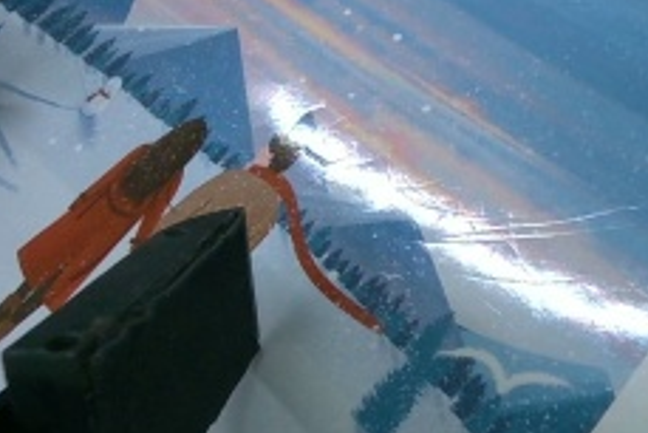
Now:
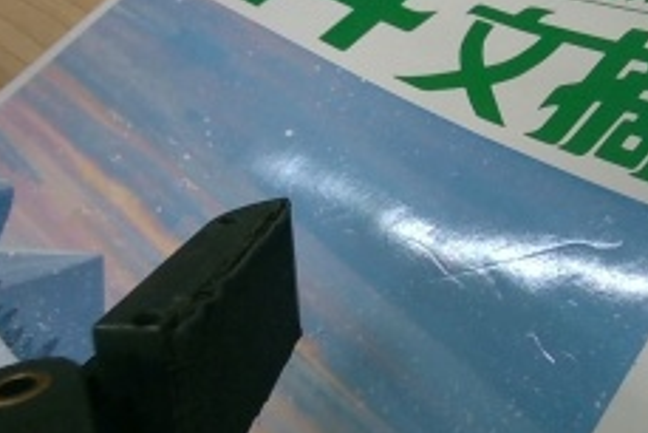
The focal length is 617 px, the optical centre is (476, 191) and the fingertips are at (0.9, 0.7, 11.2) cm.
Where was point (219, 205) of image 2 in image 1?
out of view
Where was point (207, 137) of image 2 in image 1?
out of view
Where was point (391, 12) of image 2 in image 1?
out of view
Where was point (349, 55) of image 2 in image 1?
out of view
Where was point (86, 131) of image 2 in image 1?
out of view
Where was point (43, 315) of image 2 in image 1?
[179, 79]
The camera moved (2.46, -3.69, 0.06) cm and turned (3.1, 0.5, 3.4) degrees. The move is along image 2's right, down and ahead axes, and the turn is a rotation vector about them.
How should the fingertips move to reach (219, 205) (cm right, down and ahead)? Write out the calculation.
In image 1: out of view, so can't triangulate
Estimated depth ≈ 12.2 cm
Right of the camera = (x - centre x) × depth / focal length = (219 - 476) × 12.2 / 617 = -5.1 cm
Down from the camera = (y - centre y) × depth / focal length = (205 - 191) × 12.2 / 617 = 0.3 cm
From the fingertips = (right, down, depth) - fingertips = (-5.1, 0.3, 12.2) - (0.9, 0.7, 11.2) = (-6.0, -0.4, 1.0) cm
Between the fingers? no
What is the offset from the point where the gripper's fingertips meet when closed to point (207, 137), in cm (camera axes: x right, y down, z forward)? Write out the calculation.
In image 1: out of view, so can't triangulate
Estimated depth ≈ 13.7 cm
Right of the camera = (x - centre x) × depth / focal length = (207 - 476) × 13.7 / 617 = -6.0 cm
Down from the camera = (y - centre y) × depth / focal length = (137 - 191) × 13.7 / 617 = -1.2 cm
From the fingertips = (right, down, depth) - fingertips = (-6.0, -1.2, 13.7) - (0.9, 0.7, 11.2) = (-6.9, -1.9, 2.5) cm
Between the fingers? no
